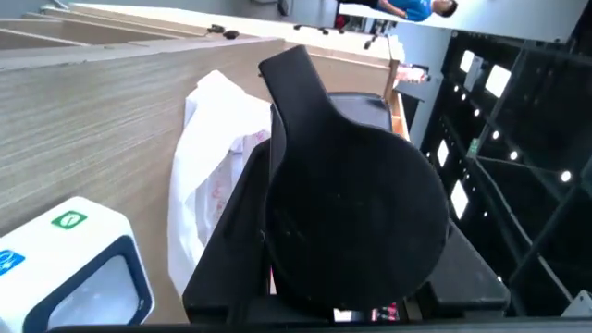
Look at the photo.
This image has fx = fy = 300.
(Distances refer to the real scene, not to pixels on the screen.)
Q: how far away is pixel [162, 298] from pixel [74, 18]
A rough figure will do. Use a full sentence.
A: In the real scene, pixel [74, 18] and pixel [162, 298] are separated by 32 inches, point to point.
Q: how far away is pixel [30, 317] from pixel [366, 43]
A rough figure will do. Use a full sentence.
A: In the real scene, pixel [366, 43] and pixel [30, 317] are separated by 32 inches, point to point.
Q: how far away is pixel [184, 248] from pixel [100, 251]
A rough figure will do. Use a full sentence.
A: In the real scene, pixel [100, 251] and pixel [184, 248] are separated by 5 inches, point to point.
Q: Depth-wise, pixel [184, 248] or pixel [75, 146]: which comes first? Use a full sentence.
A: Looking at pixel [184, 248] and pixel [75, 146], the camera sits closer to pixel [75, 146].
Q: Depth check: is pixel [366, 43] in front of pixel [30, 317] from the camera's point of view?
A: no
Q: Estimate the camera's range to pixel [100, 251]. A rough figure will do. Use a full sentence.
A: Seen from the camera, pixel [100, 251] lies at a depth of 9 inches.
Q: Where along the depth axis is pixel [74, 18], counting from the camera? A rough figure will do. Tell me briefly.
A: Looking through the camera, pixel [74, 18] is about 32 inches away.
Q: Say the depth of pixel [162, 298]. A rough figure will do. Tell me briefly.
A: The image puts pixel [162, 298] at a depth of 17 inches.
